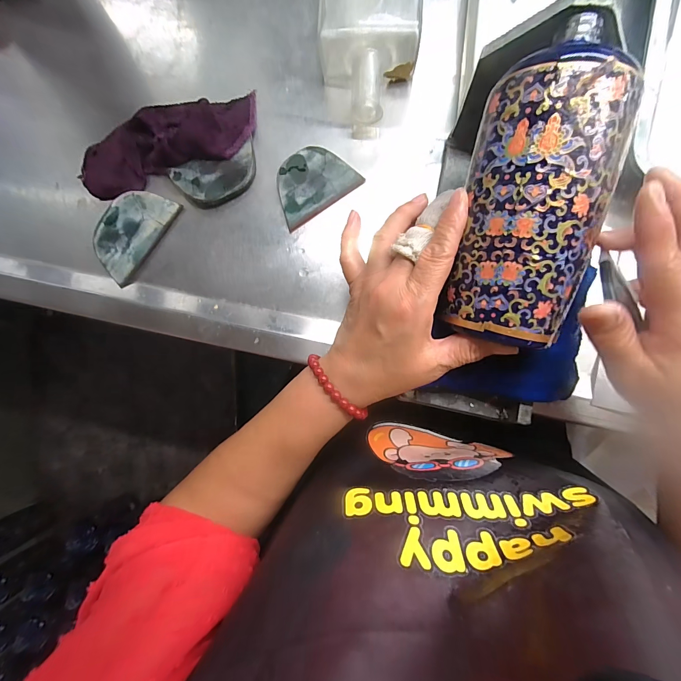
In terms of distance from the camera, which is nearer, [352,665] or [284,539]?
[352,665]

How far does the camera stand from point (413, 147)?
329 millimetres

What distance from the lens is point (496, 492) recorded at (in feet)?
0.723

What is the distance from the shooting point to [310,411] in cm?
24.7

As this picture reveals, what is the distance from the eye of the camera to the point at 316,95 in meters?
0.336

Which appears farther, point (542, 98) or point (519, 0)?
point (519, 0)

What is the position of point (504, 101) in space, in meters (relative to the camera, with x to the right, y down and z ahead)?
(0.095, -0.139, 0.195)

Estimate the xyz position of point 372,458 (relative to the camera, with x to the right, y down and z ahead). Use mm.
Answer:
(27, 98, 279)

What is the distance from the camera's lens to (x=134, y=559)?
0.217 metres

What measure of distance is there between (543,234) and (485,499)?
165mm

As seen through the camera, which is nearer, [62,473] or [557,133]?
[557,133]

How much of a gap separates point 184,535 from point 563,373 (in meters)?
0.303

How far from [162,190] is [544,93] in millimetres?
325

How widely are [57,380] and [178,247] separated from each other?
873 millimetres

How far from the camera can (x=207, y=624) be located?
181 mm

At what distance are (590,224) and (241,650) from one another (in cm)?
28.1

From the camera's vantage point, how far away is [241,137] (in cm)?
33.0

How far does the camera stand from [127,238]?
0.330 meters

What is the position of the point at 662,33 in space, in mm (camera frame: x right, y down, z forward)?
(277, -264, 289)

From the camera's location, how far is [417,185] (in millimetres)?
323

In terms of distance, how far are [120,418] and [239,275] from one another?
2.809ft

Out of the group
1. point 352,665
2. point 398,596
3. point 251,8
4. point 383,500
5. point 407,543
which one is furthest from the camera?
point 251,8

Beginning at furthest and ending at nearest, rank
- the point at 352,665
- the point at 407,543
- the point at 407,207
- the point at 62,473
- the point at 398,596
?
the point at 62,473 → the point at 407,207 → the point at 407,543 → the point at 398,596 → the point at 352,665
